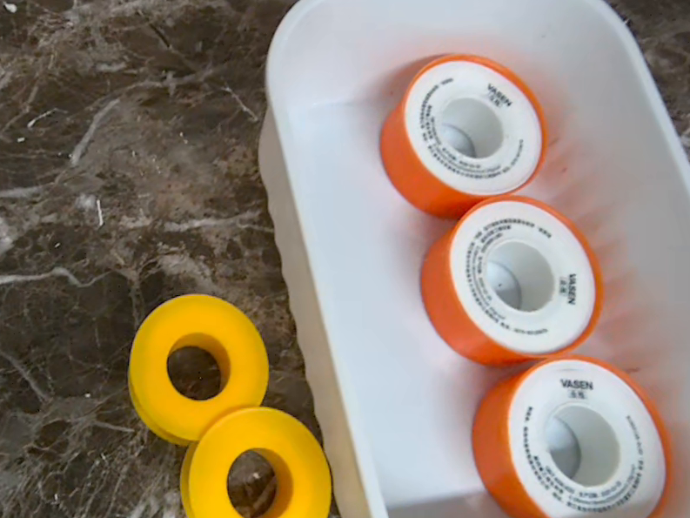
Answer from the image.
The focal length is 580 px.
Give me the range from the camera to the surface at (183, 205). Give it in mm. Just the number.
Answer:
281
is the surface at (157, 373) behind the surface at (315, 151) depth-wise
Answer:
no
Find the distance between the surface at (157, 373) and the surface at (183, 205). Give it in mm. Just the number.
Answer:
88
